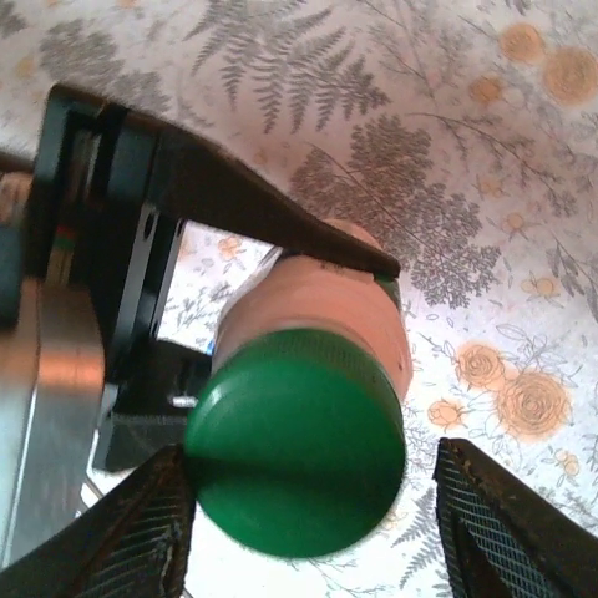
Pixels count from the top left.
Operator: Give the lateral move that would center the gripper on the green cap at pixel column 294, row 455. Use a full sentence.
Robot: Taken left-right from the claw, the green cap at pixel column 294, row 455 is located 0.4 cm left.
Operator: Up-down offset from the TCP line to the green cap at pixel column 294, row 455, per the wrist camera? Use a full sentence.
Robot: The gripper's vertical error to the green cap at pixel column 294, row 455, expressed in its own frame, is 1.3 cm up.
